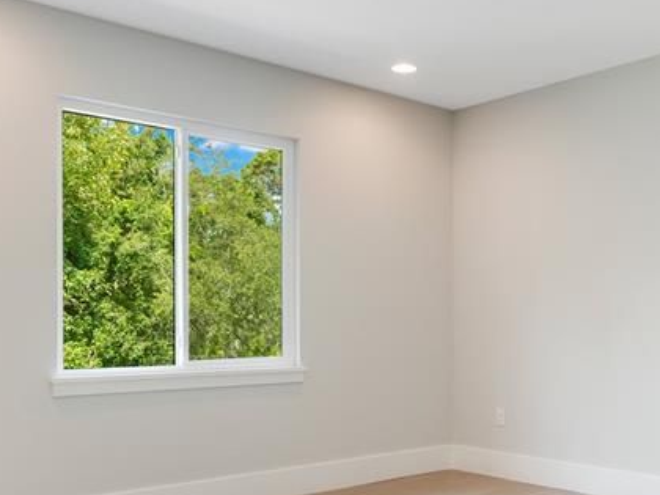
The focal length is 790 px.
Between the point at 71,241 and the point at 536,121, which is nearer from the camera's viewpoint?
the point at 71,241

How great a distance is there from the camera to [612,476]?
433 centimetres

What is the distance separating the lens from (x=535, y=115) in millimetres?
5070

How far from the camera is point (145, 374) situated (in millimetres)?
4205

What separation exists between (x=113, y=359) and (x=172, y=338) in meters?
0.33

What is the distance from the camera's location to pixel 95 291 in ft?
13.8

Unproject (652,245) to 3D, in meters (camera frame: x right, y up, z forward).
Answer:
(1.82, 0.01, 4.30)

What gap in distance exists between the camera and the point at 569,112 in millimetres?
4850

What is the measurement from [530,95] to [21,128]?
9.67ft

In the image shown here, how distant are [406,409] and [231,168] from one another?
6.20 feet

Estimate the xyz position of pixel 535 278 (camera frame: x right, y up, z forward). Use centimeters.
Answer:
(132, -20, 496)

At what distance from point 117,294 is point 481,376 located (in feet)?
7.87

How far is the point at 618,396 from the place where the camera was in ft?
14.3

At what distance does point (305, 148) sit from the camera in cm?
492

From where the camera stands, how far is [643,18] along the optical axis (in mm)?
3825

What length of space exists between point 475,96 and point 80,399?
10.0 ft

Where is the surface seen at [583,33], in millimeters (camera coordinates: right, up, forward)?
(1302, 1078, 4066)

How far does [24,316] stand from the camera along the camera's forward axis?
12.8 feet

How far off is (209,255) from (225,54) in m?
1.10

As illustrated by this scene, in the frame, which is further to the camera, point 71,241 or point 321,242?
point 321,242
